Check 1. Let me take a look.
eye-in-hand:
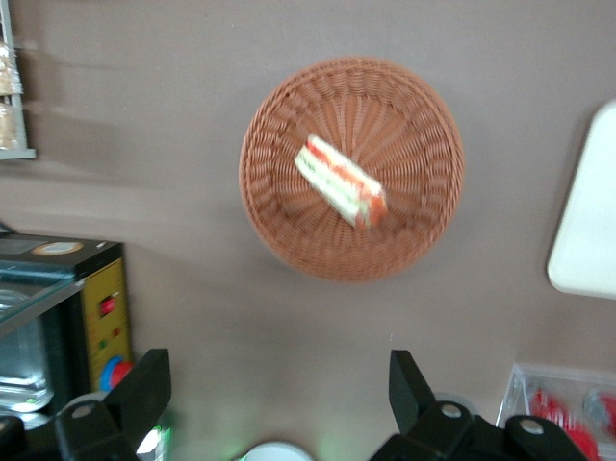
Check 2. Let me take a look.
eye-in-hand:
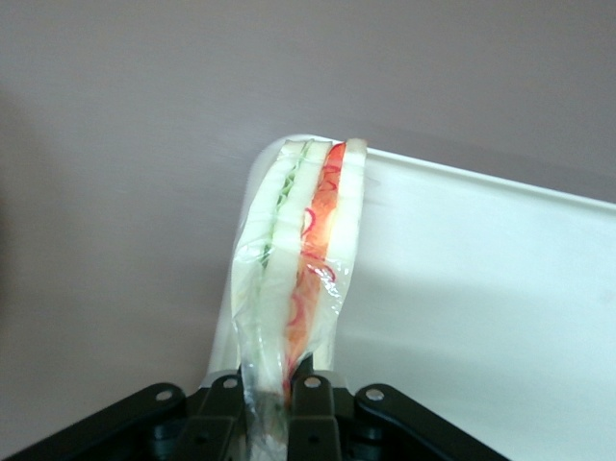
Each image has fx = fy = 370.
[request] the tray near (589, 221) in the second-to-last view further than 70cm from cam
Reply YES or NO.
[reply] NO
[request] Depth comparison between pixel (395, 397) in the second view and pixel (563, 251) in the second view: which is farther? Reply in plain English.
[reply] Pixel (563, 251) in the second view is more distant.
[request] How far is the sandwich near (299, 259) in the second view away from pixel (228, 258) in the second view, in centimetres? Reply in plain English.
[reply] 10cm or so.
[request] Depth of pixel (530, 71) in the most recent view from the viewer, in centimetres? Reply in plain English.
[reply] Pixel (530, 71) in the most recent view sits about 23cm away.
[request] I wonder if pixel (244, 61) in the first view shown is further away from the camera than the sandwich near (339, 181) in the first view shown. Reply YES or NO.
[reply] YES
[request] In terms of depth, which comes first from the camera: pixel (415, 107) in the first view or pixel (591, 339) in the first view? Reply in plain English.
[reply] It's pixel (415, 107) in the first view.
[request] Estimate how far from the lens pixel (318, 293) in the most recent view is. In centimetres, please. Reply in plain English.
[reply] It's 15cm away.
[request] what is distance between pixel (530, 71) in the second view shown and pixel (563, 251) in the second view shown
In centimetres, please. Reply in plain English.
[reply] Straight line: 12cm.
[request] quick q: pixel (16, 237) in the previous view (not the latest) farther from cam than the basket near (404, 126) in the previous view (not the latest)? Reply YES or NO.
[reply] YES
